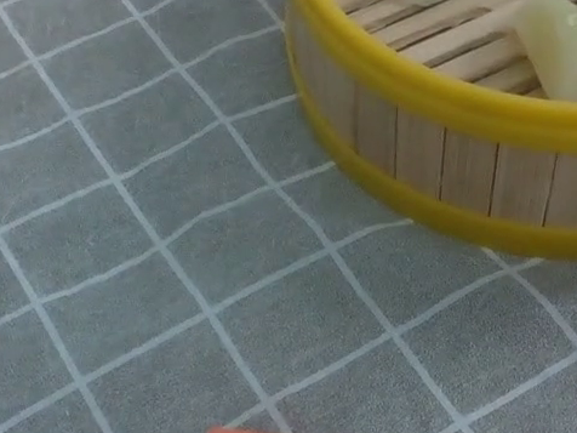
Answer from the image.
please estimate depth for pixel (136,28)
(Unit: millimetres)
Around 466mm
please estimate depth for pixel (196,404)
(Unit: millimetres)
Around 346mm
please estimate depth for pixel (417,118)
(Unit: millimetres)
Around 356mm
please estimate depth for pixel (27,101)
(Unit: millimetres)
Around 441mm
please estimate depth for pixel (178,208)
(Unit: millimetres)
Around 400mm
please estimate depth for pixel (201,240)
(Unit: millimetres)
Around 389mm
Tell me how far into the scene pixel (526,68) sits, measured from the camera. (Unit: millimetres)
Around 397mm
